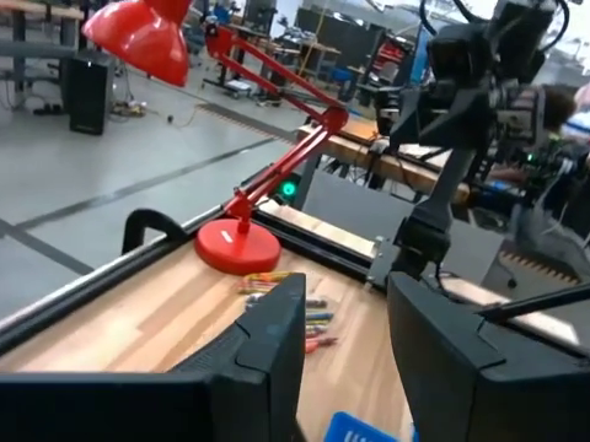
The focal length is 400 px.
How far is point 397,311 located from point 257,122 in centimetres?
538.5

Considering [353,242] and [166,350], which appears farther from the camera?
[353,242]

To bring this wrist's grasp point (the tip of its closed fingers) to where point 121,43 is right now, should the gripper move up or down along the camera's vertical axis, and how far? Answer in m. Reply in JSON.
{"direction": "up", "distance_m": 0.214}

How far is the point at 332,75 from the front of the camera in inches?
184.65

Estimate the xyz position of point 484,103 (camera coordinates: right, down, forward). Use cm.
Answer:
(18.4, -11.4, 37.6)

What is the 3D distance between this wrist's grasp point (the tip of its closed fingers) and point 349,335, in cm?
50.6

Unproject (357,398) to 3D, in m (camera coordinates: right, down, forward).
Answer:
(0.077, 0.219, 0.484)

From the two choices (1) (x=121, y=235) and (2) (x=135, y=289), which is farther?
(1) (x=121, y=235)

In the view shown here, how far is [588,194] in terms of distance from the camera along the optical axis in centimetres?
362.0

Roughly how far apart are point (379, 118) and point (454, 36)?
0.407 feet

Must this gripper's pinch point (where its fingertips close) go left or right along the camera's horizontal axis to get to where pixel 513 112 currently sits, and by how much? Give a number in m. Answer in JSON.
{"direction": "right", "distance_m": 0.195}

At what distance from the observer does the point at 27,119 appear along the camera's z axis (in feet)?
11.298

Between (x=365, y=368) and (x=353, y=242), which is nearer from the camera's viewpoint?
(x=365, y=368)

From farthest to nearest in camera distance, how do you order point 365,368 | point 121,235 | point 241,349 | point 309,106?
1. point 121,235
2. point 309,106
3. point 365,368
4. point 241,349

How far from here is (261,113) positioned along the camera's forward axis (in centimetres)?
569.8

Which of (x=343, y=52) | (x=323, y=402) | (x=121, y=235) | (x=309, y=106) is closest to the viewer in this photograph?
(x=323, y=402)

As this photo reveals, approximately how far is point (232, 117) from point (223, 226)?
4.855 meters

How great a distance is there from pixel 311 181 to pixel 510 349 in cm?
172.3

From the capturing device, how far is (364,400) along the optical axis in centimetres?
48.3

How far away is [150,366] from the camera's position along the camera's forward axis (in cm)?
45.1

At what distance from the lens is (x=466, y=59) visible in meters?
0.398

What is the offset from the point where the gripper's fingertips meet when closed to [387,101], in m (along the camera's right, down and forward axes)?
(0.096, -0.163, 0.361)

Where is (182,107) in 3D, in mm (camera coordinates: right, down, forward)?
(-1436, -1458, 5171)

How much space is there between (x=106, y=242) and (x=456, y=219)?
70.61 inches

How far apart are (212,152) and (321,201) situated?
2.440 m

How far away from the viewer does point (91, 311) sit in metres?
0.501

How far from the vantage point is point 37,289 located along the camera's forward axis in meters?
1.744
